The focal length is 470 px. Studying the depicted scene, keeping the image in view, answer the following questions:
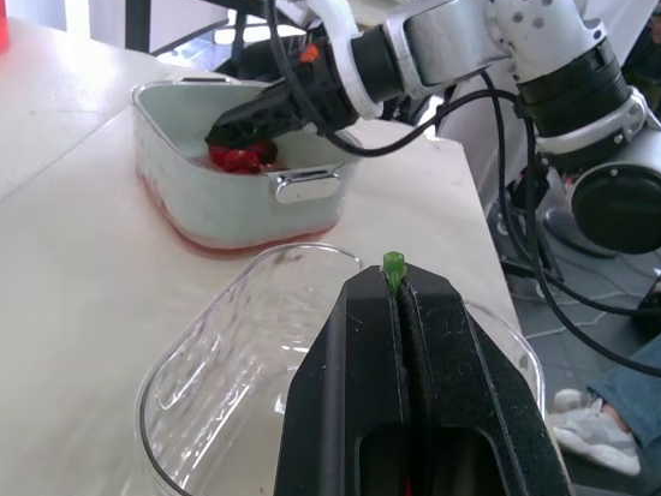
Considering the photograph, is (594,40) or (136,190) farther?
(136,190)

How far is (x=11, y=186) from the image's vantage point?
13.82 inches

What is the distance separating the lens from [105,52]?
0.587 metres

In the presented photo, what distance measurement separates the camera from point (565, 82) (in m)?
0.266

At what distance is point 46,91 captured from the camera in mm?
477

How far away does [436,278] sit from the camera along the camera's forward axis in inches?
3.28

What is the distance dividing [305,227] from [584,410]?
1029 mm

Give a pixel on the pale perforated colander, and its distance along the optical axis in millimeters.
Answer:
[219,198], 297 millimeters

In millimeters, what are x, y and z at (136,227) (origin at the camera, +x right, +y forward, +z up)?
(-139, 344, 15)

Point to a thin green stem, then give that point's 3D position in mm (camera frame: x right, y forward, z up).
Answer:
(392, 270), at (11, 81, -4)

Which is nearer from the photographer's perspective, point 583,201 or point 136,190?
point 583,201

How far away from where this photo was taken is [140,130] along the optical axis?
330 millimetres

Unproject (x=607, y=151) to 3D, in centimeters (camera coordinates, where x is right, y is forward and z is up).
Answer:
(16.8, 27.9, 5.8)

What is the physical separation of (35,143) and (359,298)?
42.5 centimetres

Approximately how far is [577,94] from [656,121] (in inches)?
2.35

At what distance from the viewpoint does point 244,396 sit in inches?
9.99

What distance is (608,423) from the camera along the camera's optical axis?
104.0cm

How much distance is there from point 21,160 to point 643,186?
44.5 centimetres

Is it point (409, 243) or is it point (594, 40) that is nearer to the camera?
point (594, 40)
